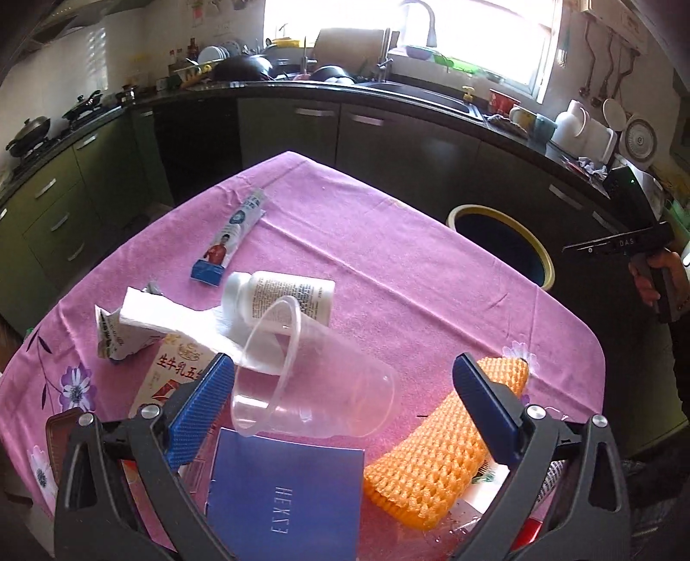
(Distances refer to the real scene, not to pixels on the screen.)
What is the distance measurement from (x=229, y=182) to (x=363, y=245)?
0.644 ft

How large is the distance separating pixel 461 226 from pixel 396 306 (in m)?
0.316

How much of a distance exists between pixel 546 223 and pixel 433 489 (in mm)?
818

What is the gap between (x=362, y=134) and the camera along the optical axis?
0.679 meters

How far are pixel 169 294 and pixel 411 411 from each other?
0.239m

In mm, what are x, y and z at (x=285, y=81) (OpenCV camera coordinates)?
(-191, -673, 686)

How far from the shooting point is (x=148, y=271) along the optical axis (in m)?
0.225

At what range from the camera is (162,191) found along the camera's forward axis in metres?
1.238

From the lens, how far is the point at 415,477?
105 mm

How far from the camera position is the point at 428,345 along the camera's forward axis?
21.5 centimetres

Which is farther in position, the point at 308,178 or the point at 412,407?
the point at 308,178

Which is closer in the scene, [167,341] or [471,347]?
[167,341]

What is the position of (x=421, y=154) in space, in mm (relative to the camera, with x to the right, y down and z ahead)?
(221, -358, 658)

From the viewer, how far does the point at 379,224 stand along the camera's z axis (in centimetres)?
31.5

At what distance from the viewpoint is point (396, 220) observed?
324 mm

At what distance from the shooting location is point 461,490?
95mm

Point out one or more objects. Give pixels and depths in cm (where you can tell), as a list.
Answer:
- milk carton [173, 371]: 14.4 cm
- toothpaste box [231, 237]: 24.8 cm
- clear plastic cup [311, 380]
- torn wrapper [112, 332]
- orange foam net [444, 440]
- pink tablecloth [388, 268]: 27.0 cm

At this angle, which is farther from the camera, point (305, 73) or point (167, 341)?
point (305, 73)
